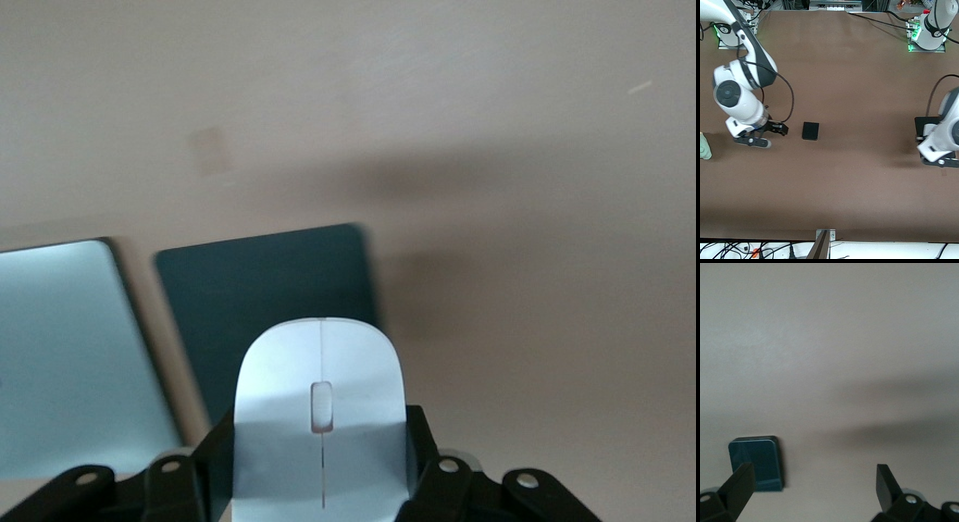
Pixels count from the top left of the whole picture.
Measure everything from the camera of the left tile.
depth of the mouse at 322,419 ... 5.5 inches
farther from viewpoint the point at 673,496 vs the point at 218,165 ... the point at 673,496
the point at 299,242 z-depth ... 11.7 inches
